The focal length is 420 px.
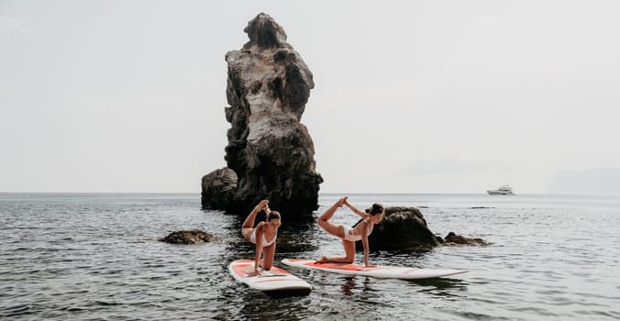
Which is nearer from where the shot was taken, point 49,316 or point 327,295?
point 49,316

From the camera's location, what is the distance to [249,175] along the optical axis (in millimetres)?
56312

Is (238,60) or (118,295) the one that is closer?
(118,295)

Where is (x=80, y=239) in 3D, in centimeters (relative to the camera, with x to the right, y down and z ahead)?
(-1514, 523, 2755)

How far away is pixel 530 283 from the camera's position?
571 inches

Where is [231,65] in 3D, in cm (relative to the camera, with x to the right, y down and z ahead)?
(-1125, -1362, 5997)

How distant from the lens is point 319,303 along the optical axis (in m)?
11.6

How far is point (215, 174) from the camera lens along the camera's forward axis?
68875 mm

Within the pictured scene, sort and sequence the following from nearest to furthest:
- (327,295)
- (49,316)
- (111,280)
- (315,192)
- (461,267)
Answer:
1. (49,316)
2. (327,295)
3. (111,280)
4. (461,267)
5. (315,192)

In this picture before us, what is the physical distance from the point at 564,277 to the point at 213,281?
13.0m

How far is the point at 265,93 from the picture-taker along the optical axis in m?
54.3

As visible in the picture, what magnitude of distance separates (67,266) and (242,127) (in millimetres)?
45791

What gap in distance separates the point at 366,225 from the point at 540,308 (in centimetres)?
620

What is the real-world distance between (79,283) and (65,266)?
4.22 m

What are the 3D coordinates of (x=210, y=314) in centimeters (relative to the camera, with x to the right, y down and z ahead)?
(-252, 390, 1060)

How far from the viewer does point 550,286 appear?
46.3 ft

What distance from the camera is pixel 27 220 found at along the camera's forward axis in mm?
47312

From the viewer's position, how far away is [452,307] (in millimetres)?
11297

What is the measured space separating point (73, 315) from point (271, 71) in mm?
48322

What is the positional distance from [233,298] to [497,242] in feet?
68.5

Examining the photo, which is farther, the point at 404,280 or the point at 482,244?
the point at 482,244

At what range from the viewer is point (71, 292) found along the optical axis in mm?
12984

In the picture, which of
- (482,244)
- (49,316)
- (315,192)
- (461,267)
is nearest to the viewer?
(49,316)
